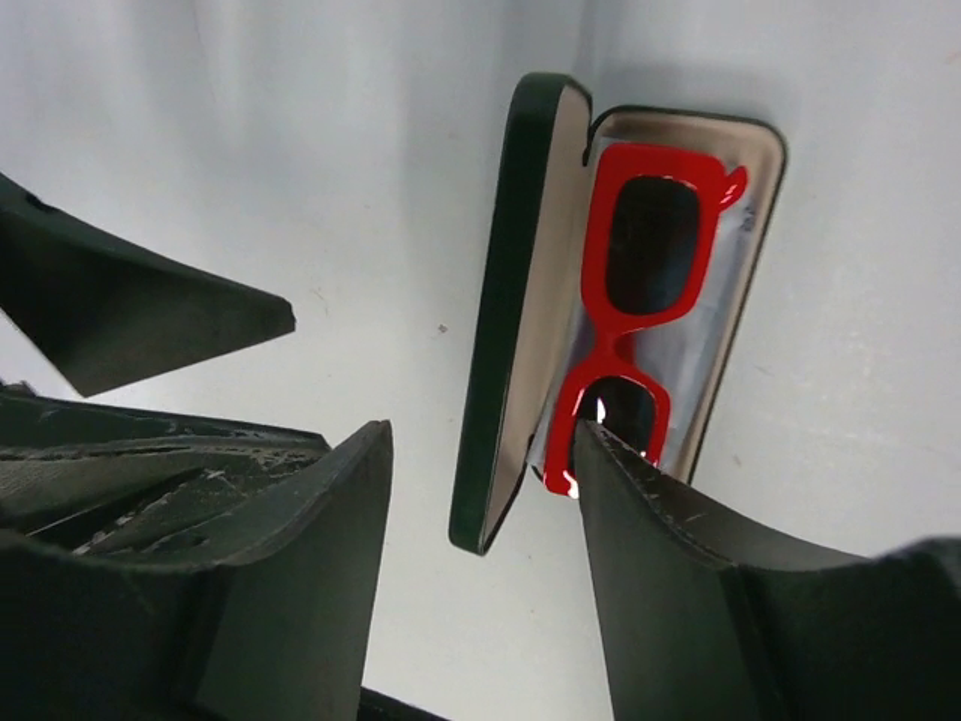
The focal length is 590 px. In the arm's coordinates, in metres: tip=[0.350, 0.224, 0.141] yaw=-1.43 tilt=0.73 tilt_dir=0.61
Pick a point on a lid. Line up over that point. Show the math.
Lid: at (532, 277)
Going straight down, the gripper lands at: (579, 348)
Offset right in the image ≈ -0.001 m
Offset up in the image ≈ 0.035 m
Image right, in the arm's axes = (cos(yaw), sin(yaw)) = (cos(-1.43), sin(-1.43)) = (0.140, -0.990)
Image up, in the arm's axes = (-sin(yaw), cos(yaw)) = (0.990, 0.140)
Move = offset right * image right + offset up * image up = -0.001 * (0.140, -0.990) + 0.035 * (0.990, 0.140) = (0.035, 0.006) m
Target = tip + move = (0.350, 0.224) + (0.035, 0.006) = (0.385, 0.230) m
Length of the move = sqrt(0.035^2 + 0.006^2) = 0.036 m
Lined up already (within 0.02 m)? 0.036 >= 0.02, so no
